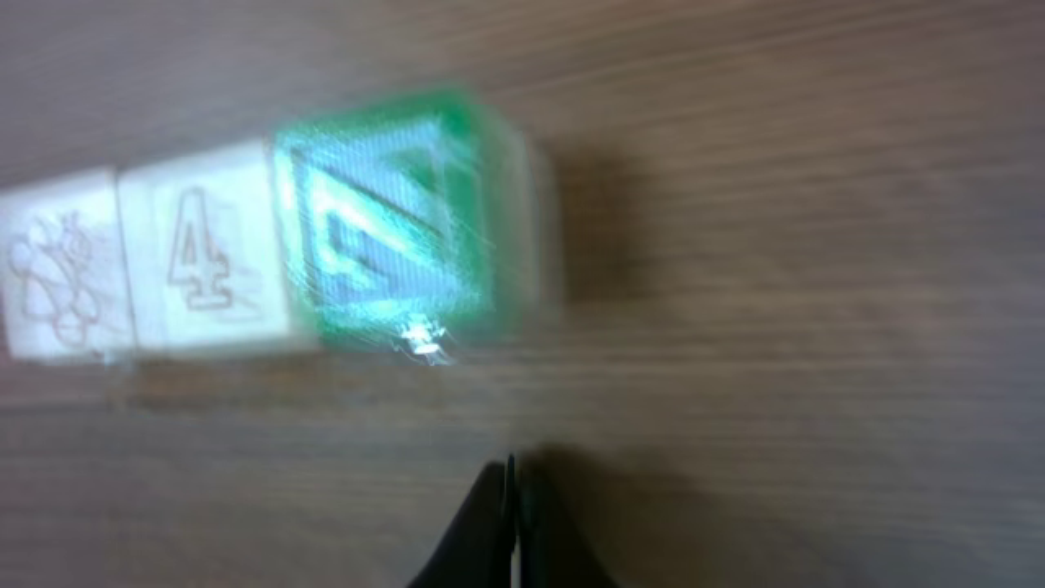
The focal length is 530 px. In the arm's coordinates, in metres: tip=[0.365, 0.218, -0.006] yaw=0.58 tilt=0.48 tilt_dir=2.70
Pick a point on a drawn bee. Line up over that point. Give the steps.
Drawn bee: at (49, 252)
Spot straight below the gripper: (522, 478)
Gap right in the picture ≈ -0.074 m
Gap up in the picture ≈ 0.042 m
Picture right, in the arm's axes = (cos(yaw), sin(yaw)) = (cos(0.58), sin(0.58)) = (0.836, 0.548)
Picture up, in the arm's axes = (-sin(yaw), cos(yaw)) = (-0.548, 0.836)
Move = gap right × picture right + gap up × picture up = -0.074 × (0.836, 0.548) + 0.042 × (-0.548, 0.836) = (-0.085, -0.005) m
New position = tip + move = (0.365, 0.218) + (-0.085, -0.005) = (0.280, 0.213) m
Distance to move = √((-0.085)² + (-0.005)²) = 0.085 m
Already lined up (within 0.02 m)? 0.085 ≥ 0.02, so no
